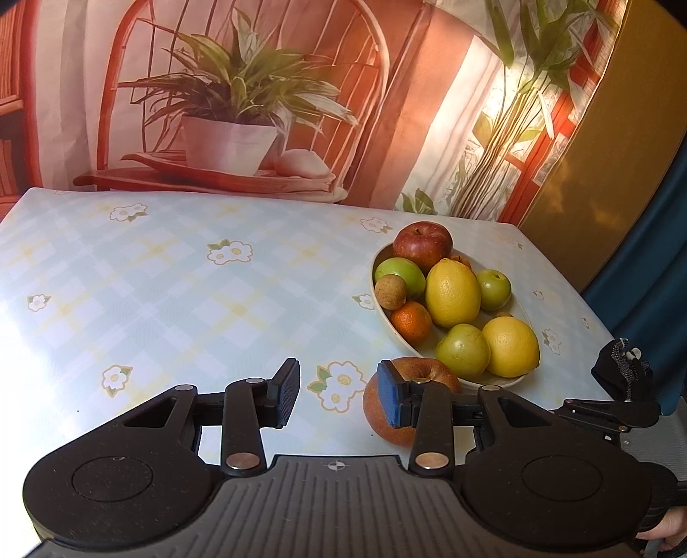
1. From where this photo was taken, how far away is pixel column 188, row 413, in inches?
approximately 3.1 in
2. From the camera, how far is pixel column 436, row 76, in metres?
approximately 0.411 m
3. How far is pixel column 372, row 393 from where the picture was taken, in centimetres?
approximately 19.7 cm
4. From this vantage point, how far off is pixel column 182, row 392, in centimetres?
approximately 8.9 cm
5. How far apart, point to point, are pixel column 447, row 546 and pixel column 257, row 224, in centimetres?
approximately 34.2 cm
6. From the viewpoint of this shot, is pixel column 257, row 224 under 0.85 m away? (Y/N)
Y
